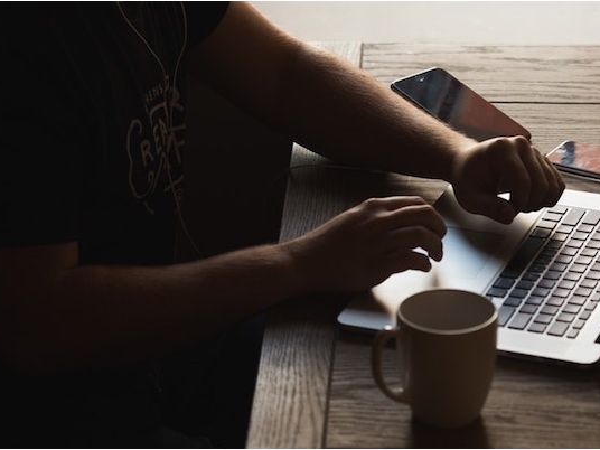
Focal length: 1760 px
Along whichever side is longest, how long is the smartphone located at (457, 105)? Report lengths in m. 0.14 m
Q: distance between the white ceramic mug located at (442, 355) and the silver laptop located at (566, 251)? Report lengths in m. 0.30 m
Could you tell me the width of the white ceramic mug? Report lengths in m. 0.09 m
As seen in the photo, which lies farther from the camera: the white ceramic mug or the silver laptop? the silver laptop
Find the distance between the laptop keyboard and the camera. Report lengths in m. 1.43 m
